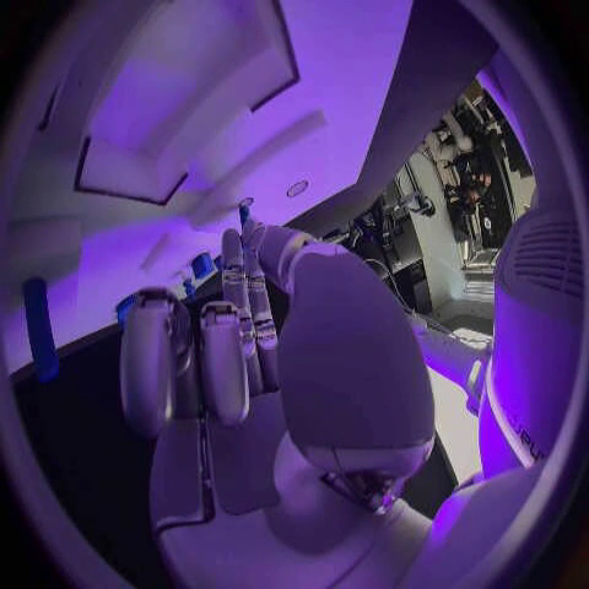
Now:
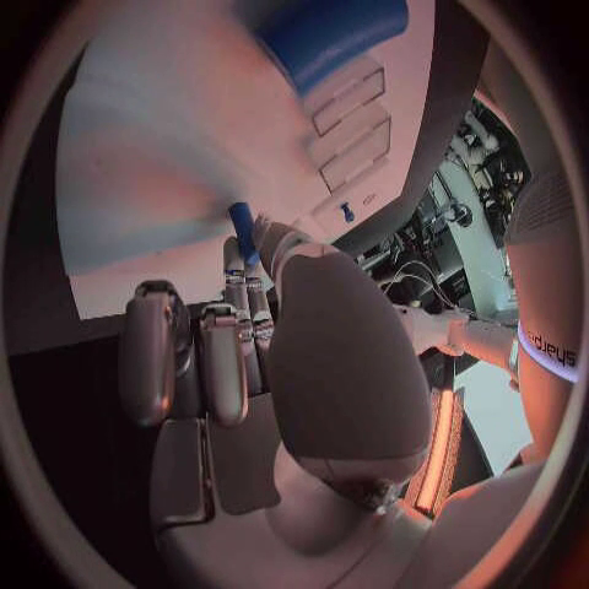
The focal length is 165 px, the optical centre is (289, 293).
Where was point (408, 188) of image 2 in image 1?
[368, 174]
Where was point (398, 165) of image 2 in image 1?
[350, 135]
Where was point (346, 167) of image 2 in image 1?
[170, 144]
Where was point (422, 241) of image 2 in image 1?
[382, 233]
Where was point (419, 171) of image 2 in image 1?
[386, 152]
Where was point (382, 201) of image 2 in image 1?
[327, 190]
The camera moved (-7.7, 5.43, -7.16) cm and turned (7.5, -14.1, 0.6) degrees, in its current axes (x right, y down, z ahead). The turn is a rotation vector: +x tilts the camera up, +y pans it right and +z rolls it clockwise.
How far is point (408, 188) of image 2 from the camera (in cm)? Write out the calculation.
In image 1: (368, 174)
Lens distortion: too large to triangulate
Estimated depth ≈ 26.0 cm
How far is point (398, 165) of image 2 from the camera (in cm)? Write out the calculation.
In image 1: (350, 135)
Lens distortion: too large to triangulate
Estimated depth ≈ 17.2 cm
